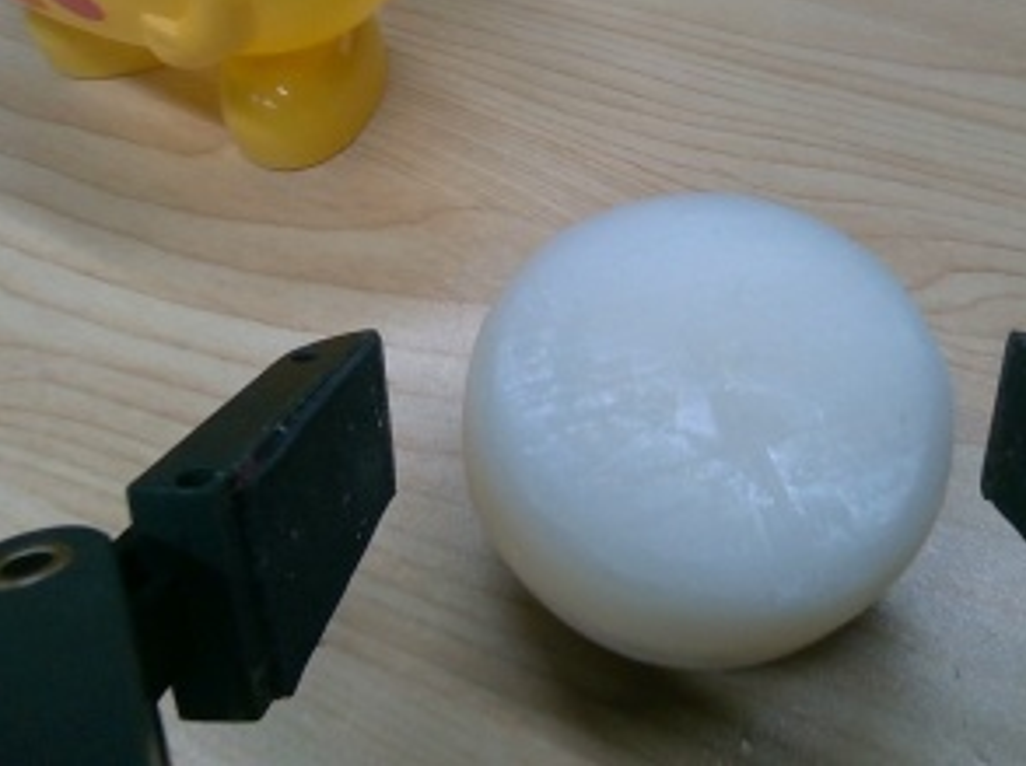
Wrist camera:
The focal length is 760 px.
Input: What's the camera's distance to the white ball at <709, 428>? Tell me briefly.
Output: The white ball at <709, 428> has a depth from the camera of 9.4cm.
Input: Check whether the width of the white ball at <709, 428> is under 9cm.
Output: yes
